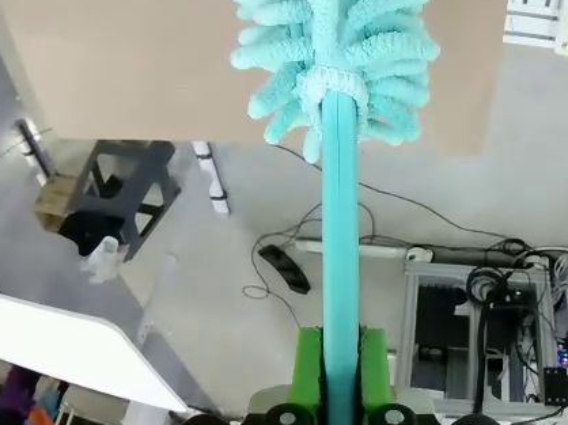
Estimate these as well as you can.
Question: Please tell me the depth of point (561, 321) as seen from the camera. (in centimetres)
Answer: 175.0 centimetres

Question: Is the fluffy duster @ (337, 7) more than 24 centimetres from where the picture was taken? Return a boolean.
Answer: false

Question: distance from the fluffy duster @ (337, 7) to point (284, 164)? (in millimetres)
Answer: 1722 millimetres

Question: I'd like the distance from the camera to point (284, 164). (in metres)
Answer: 1.847 metres

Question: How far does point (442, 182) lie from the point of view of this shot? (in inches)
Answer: 67.2 inches

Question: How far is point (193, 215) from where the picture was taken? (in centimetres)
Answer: 222.2 centimetres

